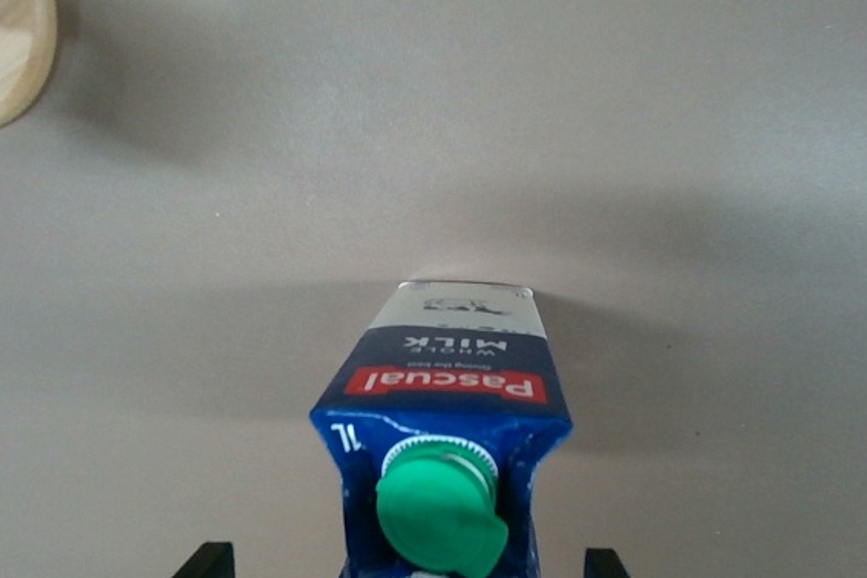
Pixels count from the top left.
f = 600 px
What's the minimum gripper opening that fits around the round green cap at (440, 508)?
Options: 2.9 centimetres | 1.6 centimetres | 0.9 centimetres
2.9 centimetres
Along the viewing direction, how far away is the round green cap at (440, 508)?
Options: 31.4 centimetres | 14.6 centimetres
14.6 centimetres
